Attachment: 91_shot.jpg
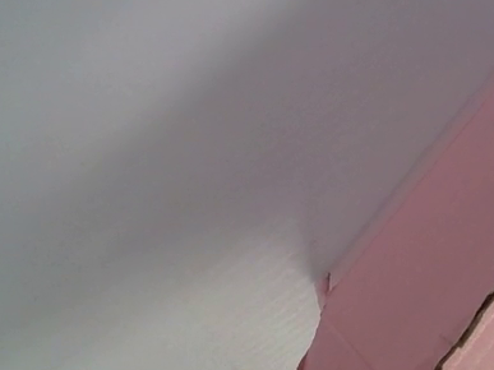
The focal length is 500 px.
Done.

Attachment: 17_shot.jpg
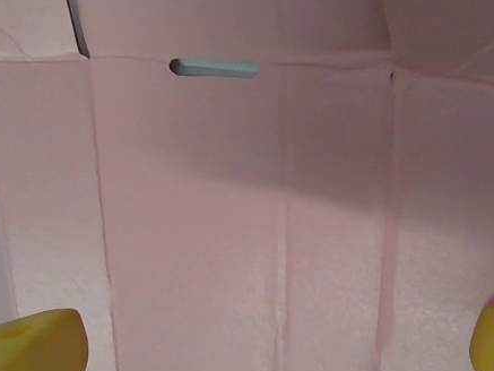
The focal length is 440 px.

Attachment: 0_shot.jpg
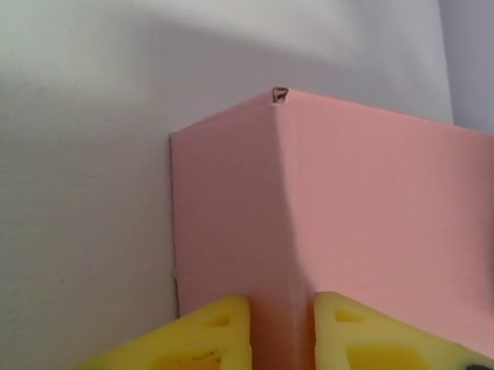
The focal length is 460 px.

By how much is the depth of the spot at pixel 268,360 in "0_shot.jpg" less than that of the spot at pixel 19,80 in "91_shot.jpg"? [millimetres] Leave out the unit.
131
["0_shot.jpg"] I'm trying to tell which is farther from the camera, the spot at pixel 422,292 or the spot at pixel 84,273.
spot at pixel 422,292
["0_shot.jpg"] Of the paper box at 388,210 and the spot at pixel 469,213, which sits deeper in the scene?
spot at pixel 469,213
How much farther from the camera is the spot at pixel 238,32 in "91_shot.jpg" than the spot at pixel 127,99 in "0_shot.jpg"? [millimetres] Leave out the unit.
108
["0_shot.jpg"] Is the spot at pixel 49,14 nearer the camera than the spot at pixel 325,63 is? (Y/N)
Y
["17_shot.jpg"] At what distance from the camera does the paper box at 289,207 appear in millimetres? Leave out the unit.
109
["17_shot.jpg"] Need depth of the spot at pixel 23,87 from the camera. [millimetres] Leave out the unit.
166
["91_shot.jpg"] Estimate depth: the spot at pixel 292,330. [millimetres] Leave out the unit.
208
